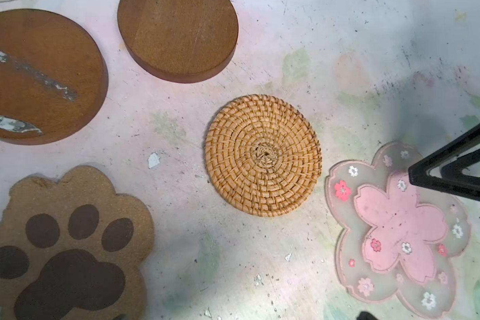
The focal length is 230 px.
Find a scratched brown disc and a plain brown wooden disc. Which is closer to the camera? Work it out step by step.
Scratched brown disc: at (24, 69), depth ≈ 17.5 cm
Plain brown wooden disc: at (178, 23), depth ≈ 20.7 cm
Depths: 17.5 < 20.7
Answer: scratched brown disc
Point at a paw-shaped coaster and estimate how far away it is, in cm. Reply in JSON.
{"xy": [51, 266], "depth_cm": 15.8}
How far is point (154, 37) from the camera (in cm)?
20.0
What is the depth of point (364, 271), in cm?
20.2
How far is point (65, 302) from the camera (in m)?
0.155
